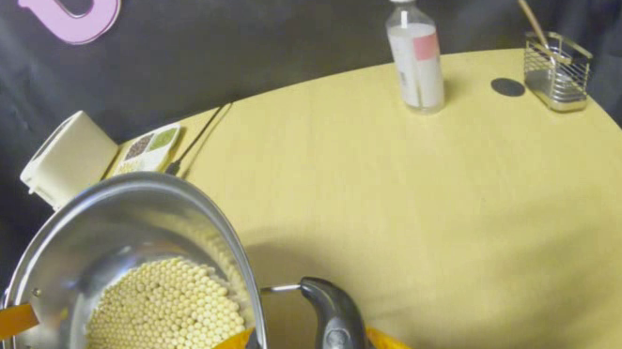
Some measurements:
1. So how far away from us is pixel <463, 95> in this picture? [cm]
~39.3 cm
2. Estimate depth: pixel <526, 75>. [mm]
~351 mm
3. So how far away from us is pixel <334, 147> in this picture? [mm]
~404 mm
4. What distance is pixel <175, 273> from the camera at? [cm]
~20.9 cm
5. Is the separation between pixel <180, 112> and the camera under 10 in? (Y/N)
N
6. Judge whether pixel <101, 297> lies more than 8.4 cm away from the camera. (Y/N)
Y
